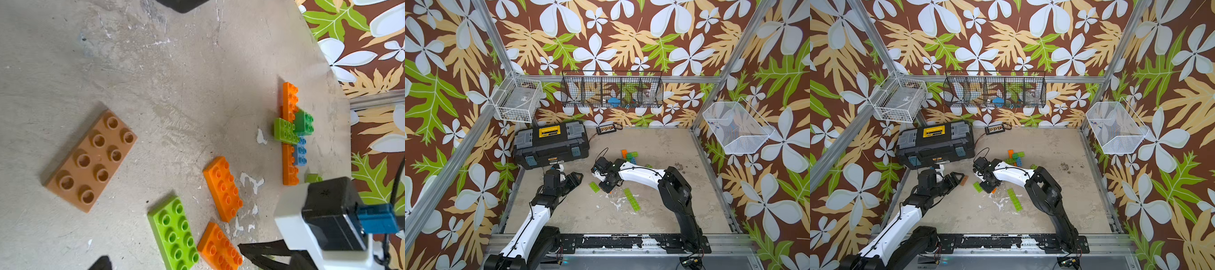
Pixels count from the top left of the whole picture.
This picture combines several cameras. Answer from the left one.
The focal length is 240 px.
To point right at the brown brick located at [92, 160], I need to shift 7.6 cm left and 0.0 cm up.
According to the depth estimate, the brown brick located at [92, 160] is 16.3 cm from the camera.
